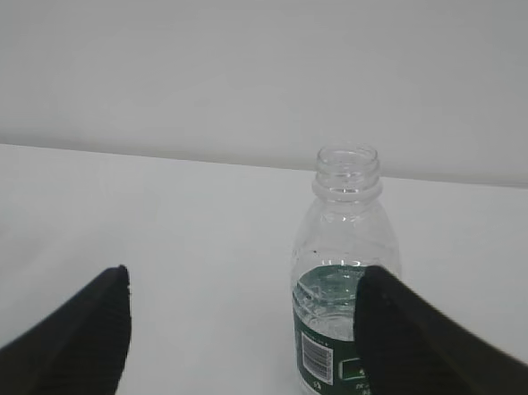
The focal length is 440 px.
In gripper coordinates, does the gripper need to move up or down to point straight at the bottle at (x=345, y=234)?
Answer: down
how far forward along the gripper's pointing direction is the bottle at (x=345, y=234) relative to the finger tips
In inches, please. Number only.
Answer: 3.5
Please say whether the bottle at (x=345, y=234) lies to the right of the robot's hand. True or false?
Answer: true
